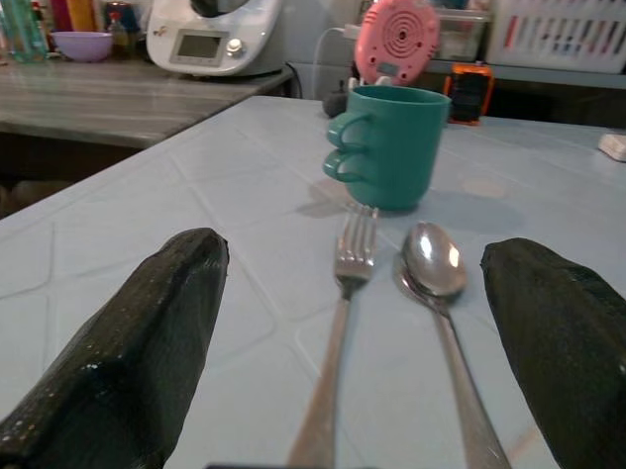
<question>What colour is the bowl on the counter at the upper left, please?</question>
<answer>The bowl is purple.</answer>
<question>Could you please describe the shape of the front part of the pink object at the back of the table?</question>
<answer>Its front part is round, like a disc.</answer>
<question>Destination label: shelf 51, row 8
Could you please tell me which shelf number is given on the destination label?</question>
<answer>The label gives shelf 51.</answer>
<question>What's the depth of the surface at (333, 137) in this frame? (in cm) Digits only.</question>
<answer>28.8</answer>
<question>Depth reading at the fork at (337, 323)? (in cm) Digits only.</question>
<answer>21.1</answer>
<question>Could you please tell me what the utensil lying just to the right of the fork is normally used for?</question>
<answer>It is a spoon, normally used for eating, scooping or stirring food.</answer>
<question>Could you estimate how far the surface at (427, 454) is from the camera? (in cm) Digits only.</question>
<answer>15.1</answer>
